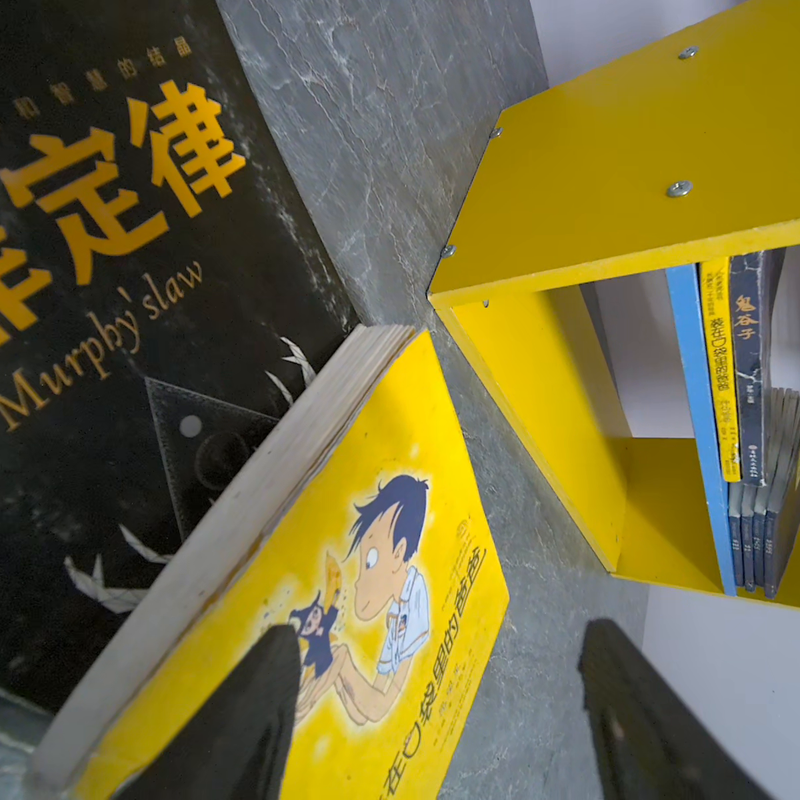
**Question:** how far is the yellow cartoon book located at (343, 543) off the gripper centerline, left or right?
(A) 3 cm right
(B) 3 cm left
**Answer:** B

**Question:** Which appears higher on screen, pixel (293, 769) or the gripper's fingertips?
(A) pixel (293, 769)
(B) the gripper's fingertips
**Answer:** B

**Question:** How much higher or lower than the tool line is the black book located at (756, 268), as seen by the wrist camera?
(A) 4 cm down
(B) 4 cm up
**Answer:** B

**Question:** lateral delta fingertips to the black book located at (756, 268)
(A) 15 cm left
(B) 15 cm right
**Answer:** B

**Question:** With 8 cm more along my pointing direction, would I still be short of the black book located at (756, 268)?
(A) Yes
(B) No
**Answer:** A

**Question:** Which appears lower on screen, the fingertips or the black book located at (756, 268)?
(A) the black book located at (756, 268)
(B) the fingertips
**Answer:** B

